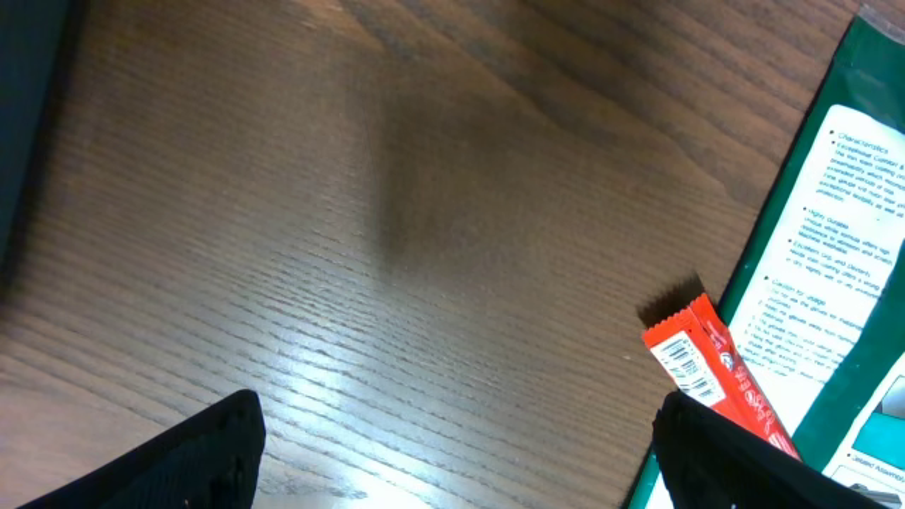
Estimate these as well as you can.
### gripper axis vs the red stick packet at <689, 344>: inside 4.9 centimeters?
No.

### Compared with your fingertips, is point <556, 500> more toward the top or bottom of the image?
Bottom.

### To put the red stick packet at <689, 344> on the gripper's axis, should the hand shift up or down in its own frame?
Down.

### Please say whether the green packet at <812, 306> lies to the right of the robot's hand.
Yes.

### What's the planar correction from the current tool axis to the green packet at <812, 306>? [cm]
Right: 15.3 centimeters and down: 3.3 centimeters.

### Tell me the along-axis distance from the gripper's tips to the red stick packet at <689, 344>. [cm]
Around 8.5 centimeters.

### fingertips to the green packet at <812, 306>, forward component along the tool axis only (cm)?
Around 9.5 centimeters.

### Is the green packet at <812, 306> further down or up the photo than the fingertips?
Up.

